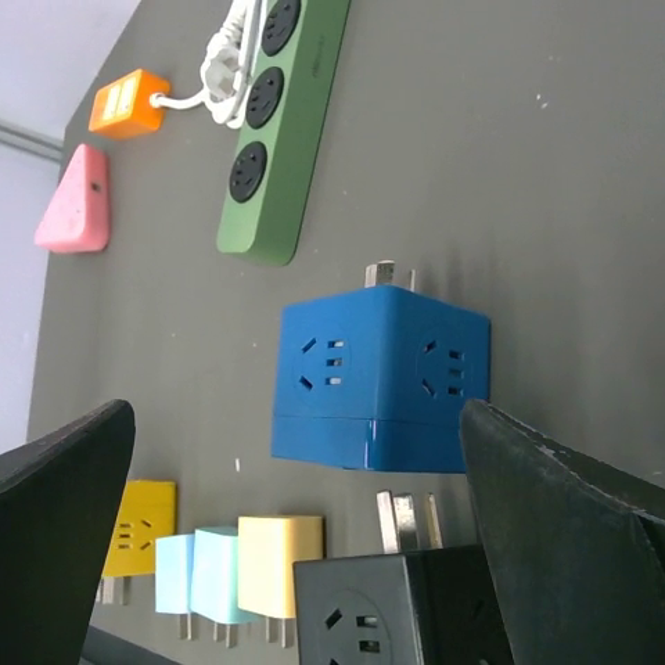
**Question:** Given the gripper's current pointing direction, how far ahead of the fingertips is the blue block at x=383, y=363?
**Answer:** around 0.8 inches

**Question:** How far to the side of the end effector does the black plug lie?
**Answer:** right: 1.2 inches

**Question:** Say how far the tool tip is from the green socket strip.
**Answer:** around 7.4 inches

